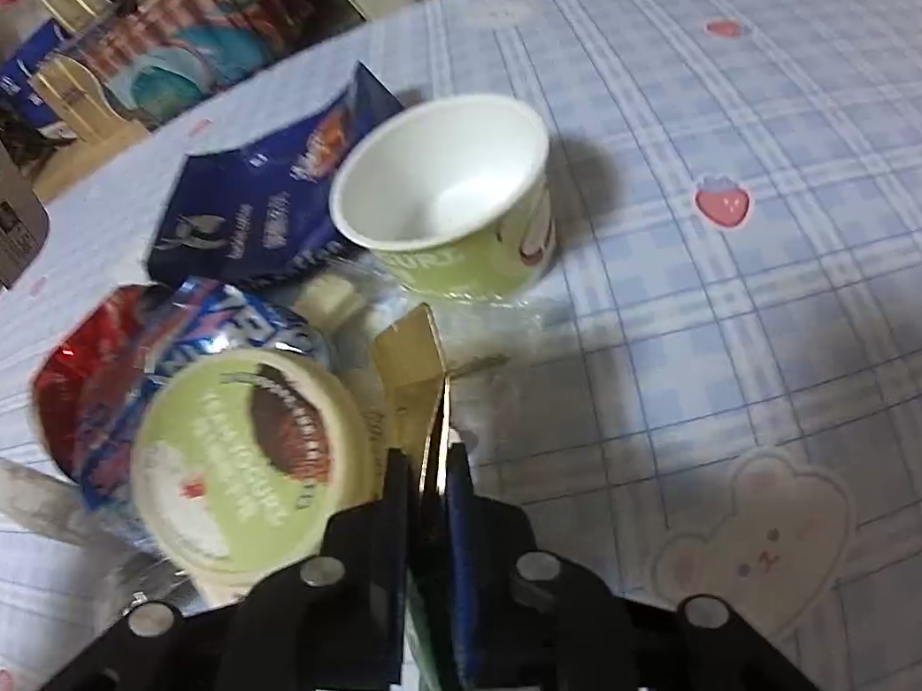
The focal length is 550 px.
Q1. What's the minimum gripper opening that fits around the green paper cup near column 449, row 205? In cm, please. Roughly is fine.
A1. ~9 cm

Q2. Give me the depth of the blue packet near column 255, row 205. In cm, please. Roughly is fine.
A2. ~30 cm

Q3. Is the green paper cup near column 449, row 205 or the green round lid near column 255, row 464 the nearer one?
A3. The green round lid

